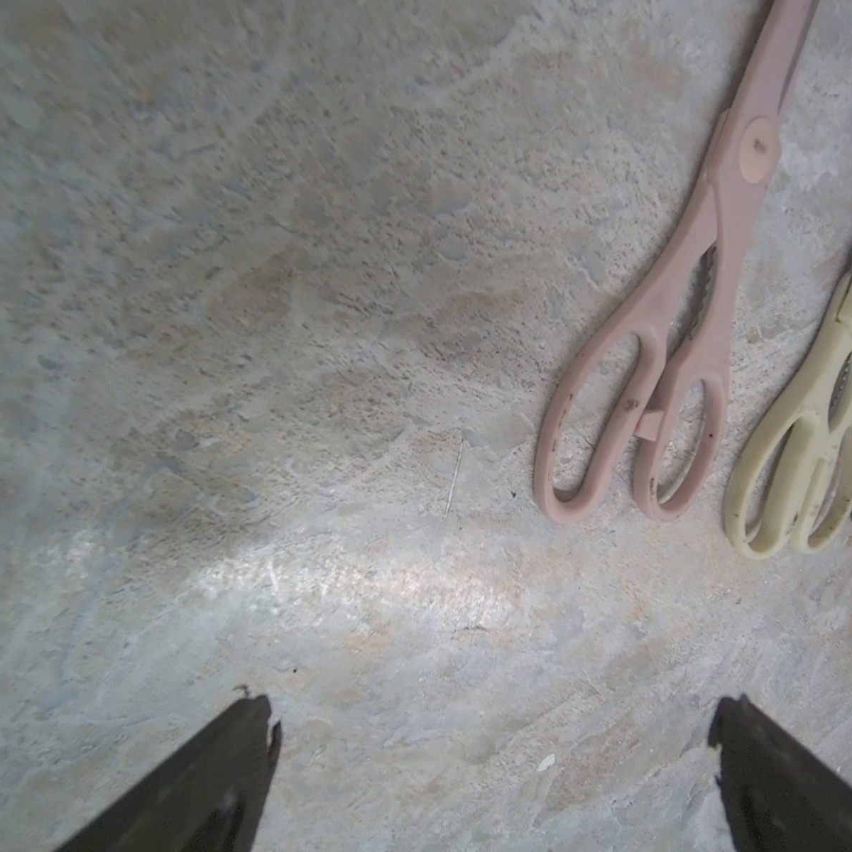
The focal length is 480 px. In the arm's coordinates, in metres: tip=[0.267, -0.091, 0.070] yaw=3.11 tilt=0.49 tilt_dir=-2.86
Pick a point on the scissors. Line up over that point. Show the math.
Scissors: at (809, 433)
Where the gripper would land: (409, 566)
Offset right in the picture ≈ 0.169 m
Offset up in the picture ≈ 0.018 m
Picture right, in the arm's axes = (cos(yaw), sin(yaw)) = (cos(3.11), sin(3.11)) = (-1.000, 0.032)
Picture up, in the arm's axes = (-sin(yaw), cos(yaw)) = (-0.032, -1.000)
Move = offset right × picture right + offset up × picture up = 0.169 × (-1.000, 0.032) + 0.018 × (-0.032, -1.000) = (-0.170, -0.013) m
Target = tip + move = (0.267, -0.091) + (-0.170, -0.013) = (0.097, -0.104) m
Length of the move = √((-0.170)² + (-0.013)²) = 0.170 m
Lined up before moving (within 0.02 m)? 0.170 ≥ 0.02, so no
